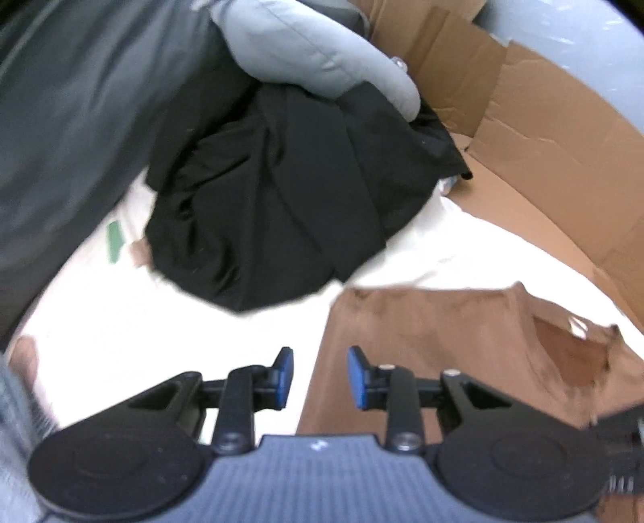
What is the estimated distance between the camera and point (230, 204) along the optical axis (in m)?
0.237

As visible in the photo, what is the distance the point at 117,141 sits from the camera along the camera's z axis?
0.723 feet

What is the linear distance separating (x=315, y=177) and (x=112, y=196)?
0.230 m

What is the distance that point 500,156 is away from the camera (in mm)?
365

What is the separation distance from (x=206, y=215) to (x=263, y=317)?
10.2 cm

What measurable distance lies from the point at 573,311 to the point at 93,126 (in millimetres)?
536

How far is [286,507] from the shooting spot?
0.041 m

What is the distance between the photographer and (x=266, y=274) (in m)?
0.223

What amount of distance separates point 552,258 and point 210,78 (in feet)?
1.420

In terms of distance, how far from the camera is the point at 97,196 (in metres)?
0.245

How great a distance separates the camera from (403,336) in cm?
21.9

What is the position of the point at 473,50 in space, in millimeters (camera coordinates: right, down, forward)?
(209, -316, 270)

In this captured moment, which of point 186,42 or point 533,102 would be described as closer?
point 186,42

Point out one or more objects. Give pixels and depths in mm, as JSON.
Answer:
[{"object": "black garment", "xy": [273, 209], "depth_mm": 225}]

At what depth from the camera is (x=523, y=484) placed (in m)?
0.038

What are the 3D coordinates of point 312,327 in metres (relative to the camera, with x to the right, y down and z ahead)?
(-0.005, 0.034, 0.227)

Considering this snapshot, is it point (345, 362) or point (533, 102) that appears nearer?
point (345, 362)
